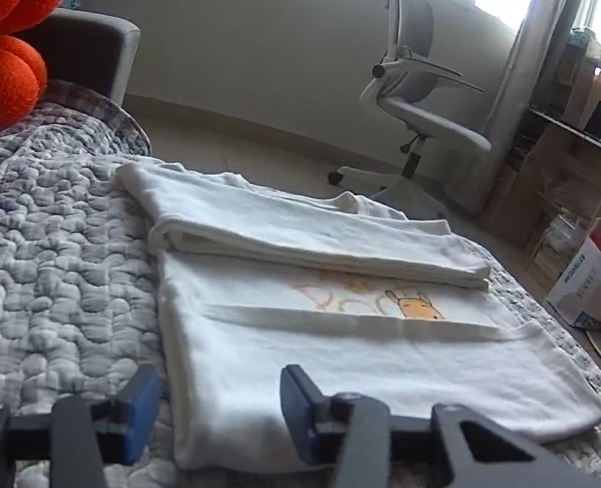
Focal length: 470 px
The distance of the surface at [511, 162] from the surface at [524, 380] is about 2.32 metres.
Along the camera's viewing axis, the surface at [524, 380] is 0.36 metres out.
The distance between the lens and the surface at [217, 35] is 2.04 metres.
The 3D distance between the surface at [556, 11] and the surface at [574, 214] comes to 1.09 metres.
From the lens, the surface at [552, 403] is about 0.34 metres away.
